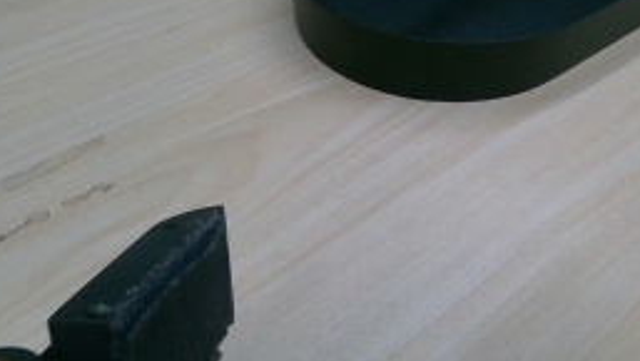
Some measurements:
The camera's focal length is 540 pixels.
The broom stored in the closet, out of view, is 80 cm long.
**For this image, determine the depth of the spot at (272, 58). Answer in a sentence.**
It's about 26.3 centimeters away.

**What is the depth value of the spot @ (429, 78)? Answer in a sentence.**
I'd say 22.7 centimeters.

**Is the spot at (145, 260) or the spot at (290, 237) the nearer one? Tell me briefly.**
Going with the spot at (145, 260).

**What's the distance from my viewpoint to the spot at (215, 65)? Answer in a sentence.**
I'd say 26.4 centimeters.

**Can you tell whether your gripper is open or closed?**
Can't tell; only one finger is clearly visible

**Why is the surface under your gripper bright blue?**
The surface isn't bright blue; it is a pale, wood-grained surface.

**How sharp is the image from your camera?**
Somewhat soft and blurry

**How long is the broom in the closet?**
The broom in the closet is 80 cm long.

